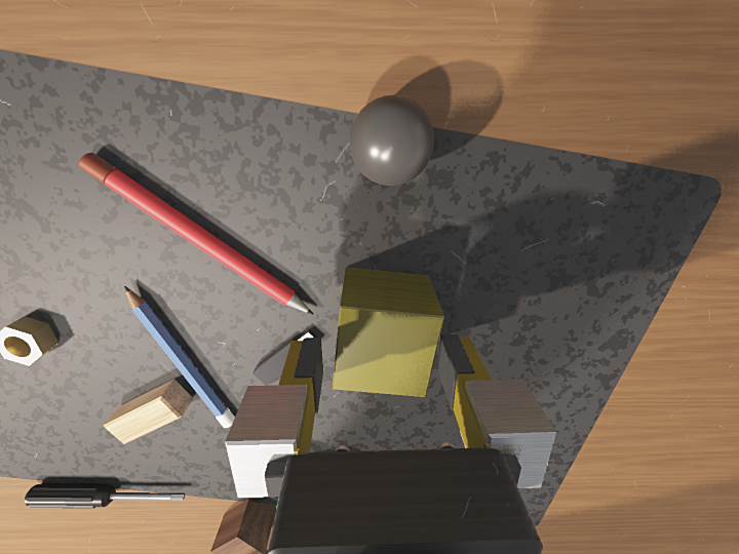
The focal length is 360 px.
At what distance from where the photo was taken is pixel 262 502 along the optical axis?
308mm

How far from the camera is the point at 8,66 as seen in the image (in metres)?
0.176

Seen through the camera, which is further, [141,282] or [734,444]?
[734,444]

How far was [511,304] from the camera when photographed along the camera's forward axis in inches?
9.08

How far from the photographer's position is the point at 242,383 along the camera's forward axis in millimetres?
256

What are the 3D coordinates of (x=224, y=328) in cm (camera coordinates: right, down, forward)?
(-9.6, 3.4, 23.7)

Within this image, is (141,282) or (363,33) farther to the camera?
(141,282)

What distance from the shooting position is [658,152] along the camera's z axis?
19.4cm

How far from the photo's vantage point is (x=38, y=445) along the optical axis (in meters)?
0.280

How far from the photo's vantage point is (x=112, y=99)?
18.2 cm

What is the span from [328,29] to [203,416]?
26.5 cm

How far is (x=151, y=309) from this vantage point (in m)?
0.227

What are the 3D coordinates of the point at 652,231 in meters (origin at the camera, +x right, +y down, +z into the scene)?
(0.167, -0.027, 0.211)

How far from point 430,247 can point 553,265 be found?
7.7 cm

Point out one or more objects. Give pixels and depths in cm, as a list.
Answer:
- cube [386,332]: 17.9 cm
- nut [32,334]: 22.4 cm
- pencil [180,358]: 23.7 cm
- block [149,411]: 24.0 cm
- pen [189,230]: 20.0 cm
- ball [391,140]: 15.3 cm

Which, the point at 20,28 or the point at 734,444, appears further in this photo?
the point at 734,444

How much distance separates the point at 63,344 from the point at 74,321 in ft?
0.073

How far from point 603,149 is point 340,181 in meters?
0.143
